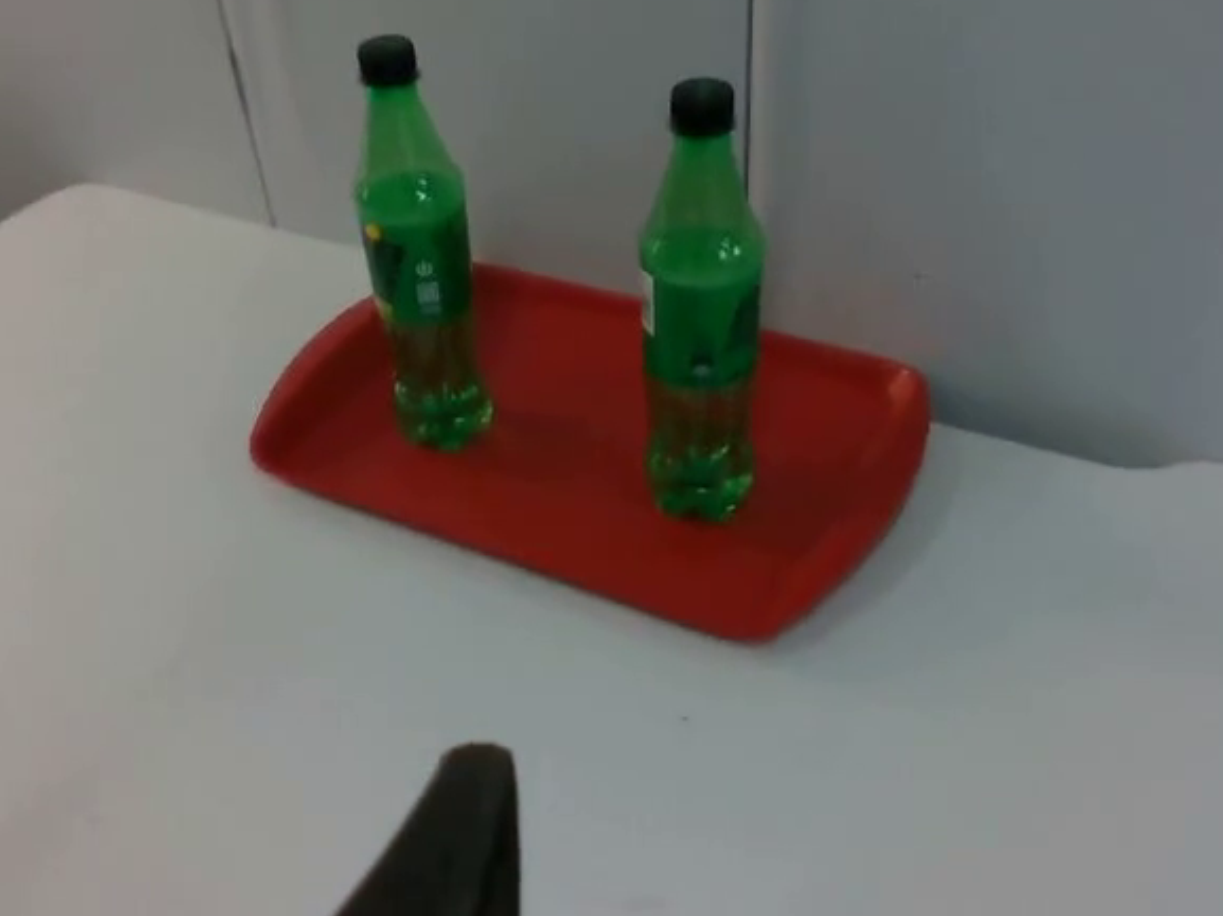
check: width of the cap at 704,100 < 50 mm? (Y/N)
Y.

